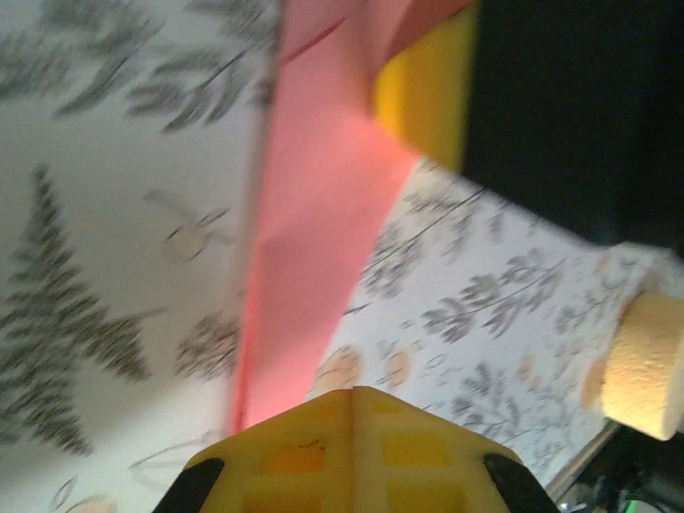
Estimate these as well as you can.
Seen from the camera, pixel 548,335 lies further off than pixel 417,269 by about 76 mm.
Comparing pixel 161,24 and pixel 608,422, the more distant object is pixel 608,422.
Pixel 159,24 lies at roughly 83 mm from the camera.
In this image, the depth of pixel 668,321 is roughly 278 mm.
Taking depth into account, pixel 161,24 and pixel 668,321 are 334 mm apart.
The distance from the camera to pixel 154,496 is 103 mm.
Pixel 154,496 and pixel 417,269 are 102 mm apart.
